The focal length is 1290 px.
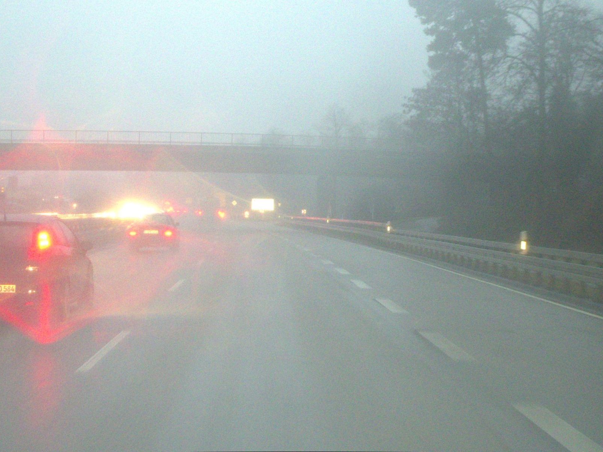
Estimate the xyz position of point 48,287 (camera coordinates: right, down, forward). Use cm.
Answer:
(-299, 73, 1527)

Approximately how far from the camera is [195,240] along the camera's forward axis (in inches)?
1737

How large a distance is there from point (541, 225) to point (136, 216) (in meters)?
17.7

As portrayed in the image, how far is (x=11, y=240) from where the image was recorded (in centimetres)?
1535

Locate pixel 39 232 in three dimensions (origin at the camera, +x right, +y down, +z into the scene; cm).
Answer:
(-315, 7, 1549)

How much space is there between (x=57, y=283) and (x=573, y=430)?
7786 mm

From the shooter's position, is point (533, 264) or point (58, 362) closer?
point (58, 362)

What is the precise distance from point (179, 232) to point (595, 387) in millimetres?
33322

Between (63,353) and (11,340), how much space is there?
220cm

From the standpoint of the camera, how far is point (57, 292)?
50.8 ft

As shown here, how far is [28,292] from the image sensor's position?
50.1ft

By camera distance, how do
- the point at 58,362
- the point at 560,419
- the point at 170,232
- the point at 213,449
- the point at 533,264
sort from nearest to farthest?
the point at 213,449, the point at 560,419, the point at 58,362, the point at 533,264, the point at 170,232

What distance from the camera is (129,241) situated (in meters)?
43.9

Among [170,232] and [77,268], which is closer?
[77,268]

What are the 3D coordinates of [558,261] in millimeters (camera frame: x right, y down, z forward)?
(5962, 814, 30004)

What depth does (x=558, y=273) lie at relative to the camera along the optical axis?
2998 cm

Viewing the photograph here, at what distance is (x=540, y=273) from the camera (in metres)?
30.2

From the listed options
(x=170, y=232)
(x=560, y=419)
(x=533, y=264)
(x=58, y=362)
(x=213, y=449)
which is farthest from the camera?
(x=170, y=232)

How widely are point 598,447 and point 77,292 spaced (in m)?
8.15

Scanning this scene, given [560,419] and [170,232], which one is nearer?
[560,419]

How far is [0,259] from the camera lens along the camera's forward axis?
15.3 m

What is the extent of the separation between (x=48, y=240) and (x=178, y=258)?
28592 millimetres

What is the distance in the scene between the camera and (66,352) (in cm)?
1529
